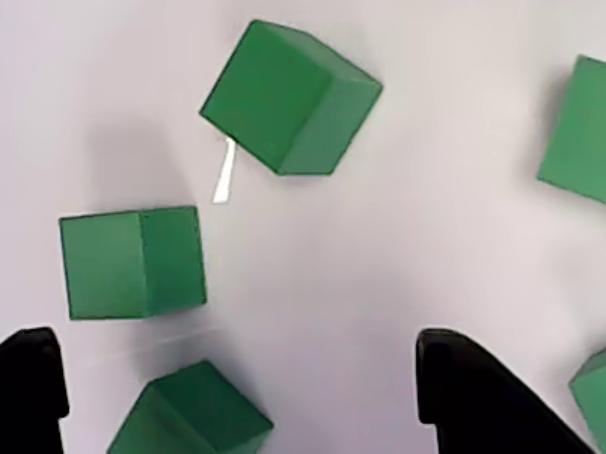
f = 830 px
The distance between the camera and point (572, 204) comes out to 15.5cm.
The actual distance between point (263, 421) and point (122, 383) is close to 4.3cm.
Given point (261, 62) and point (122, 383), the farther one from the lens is point (122, 383).
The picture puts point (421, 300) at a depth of 17.1cm.
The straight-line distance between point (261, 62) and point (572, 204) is 6.7cm.
